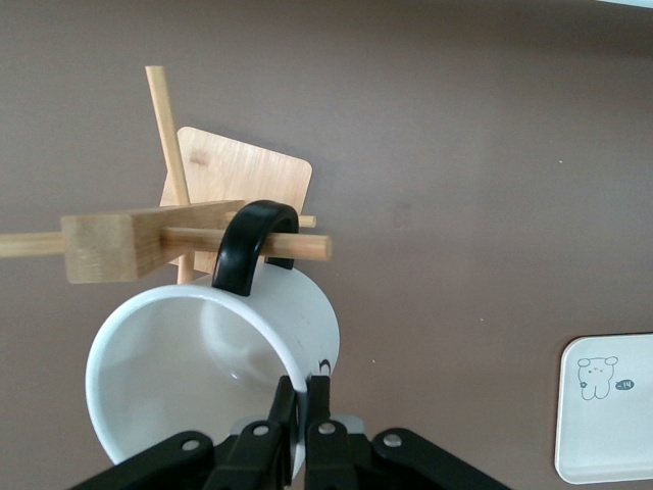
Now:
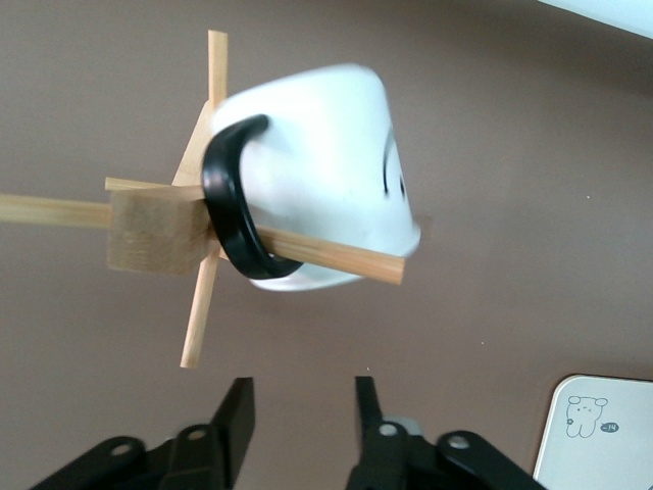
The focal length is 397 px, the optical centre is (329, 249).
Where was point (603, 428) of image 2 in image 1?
[618, 386]
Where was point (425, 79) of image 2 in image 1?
[381, 75]
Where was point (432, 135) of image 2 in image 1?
[397, 126]
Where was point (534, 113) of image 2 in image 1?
[492, 90]
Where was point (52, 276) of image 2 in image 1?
[61, 315]
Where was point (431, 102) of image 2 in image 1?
[390, 96]
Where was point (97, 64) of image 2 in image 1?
[73, 113]
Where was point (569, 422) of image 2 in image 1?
[583, 385]
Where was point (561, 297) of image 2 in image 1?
[552, 263]
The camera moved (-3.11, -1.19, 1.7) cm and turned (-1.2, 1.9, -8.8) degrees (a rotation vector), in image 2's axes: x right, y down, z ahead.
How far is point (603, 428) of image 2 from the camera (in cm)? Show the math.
Match in image 1: (618, 386)
Lens distortion: small
Corrected for the turn = (618, 386) rotated by (1.2, -1.9, 8.8) degrees = (573, 414)
Shift in x = 573 - 603 = -30 px
Pixels from centre = 573 - 329 = 244 px
Depth = (focal length · move right - pixels from centre · move ahead) / shift = (397 · (-3.11) - 244 · 1.7) / (-30) = (-1234.67 - 414.8) / (-30) = -1649.47 / (-30) = 55.0 cm
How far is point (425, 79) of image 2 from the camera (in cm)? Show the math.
Match in image 1: (381, 75)
Lens distortion: small
Corrected for the turn = (381, 75) rotated by (1.2, -1.9, 8.8) degrees = (395, 75)
Shift in x = 395 - 425 = -30 px
Pixels from centre = 395 - 329 = 66 px
Depth = (focal length · move right - pixels from centre · move ahead) / shift = (397 · (-3.11) - 66 · 1.7) / (-30) = (-1234.67 - 112.2) / (-30) = -1346.87 / (-30) = 44.9 cm
